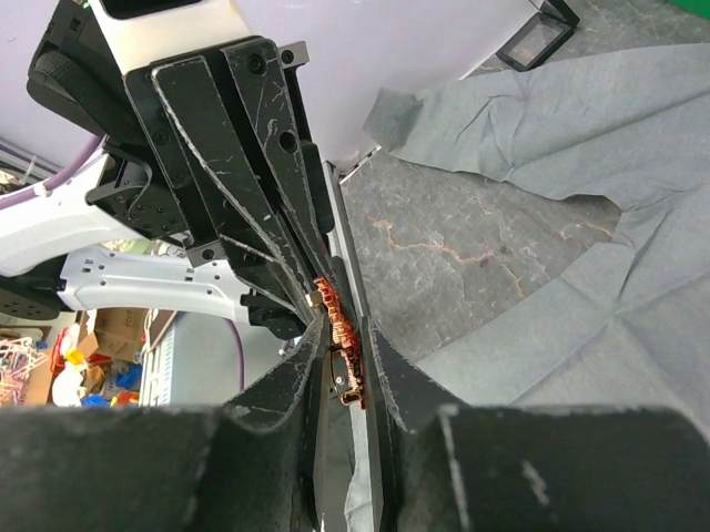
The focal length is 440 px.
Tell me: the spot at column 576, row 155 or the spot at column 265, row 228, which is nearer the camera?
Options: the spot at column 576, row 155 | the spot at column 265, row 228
the spot at column 265, row 228
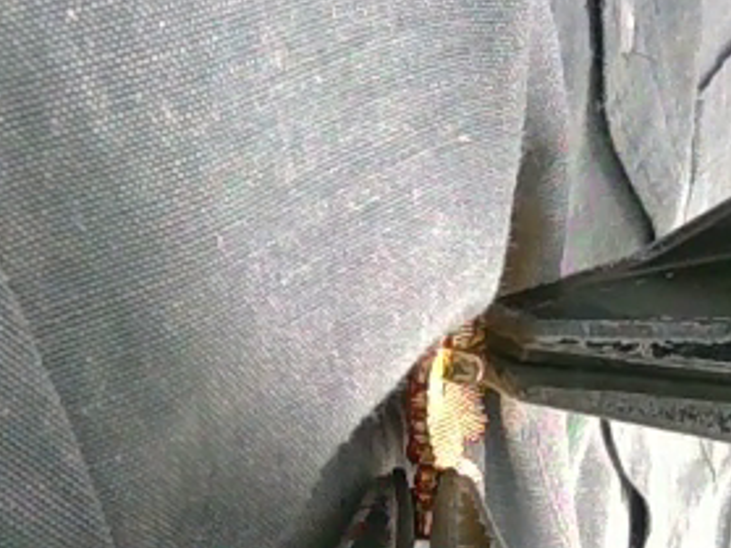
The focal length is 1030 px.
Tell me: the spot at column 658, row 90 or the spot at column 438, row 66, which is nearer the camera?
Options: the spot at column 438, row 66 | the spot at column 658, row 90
the spot at column 438, row 66
